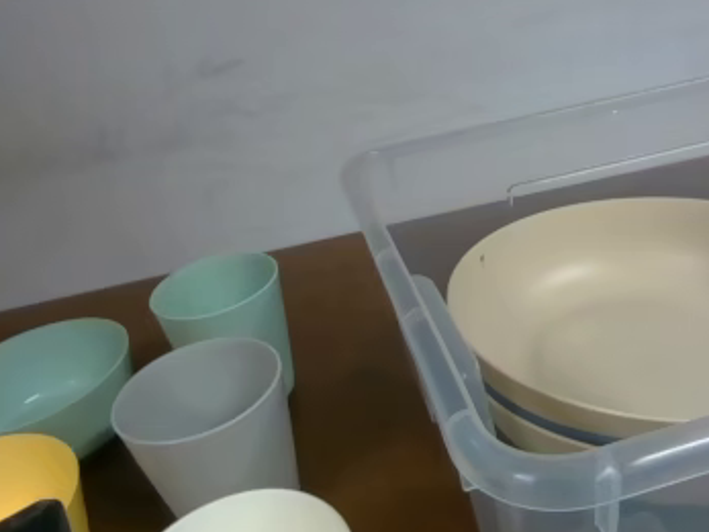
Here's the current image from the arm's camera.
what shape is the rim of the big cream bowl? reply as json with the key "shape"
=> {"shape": "round"}
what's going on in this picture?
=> some colorful cups and bowls sit on a brown surface beside a clear plastic bin with stacked bowls in it, with a plain grayish wall behind.
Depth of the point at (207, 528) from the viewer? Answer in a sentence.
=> The distance between the camera and the point at (207, 528) comes out to 240 mm.
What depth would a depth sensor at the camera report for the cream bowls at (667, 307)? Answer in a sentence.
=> The range from the camera to the cream bowls at (667, 307) is 377 mm.
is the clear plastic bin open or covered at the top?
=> it's open at the top.
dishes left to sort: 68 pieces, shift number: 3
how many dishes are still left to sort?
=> 68 pieces
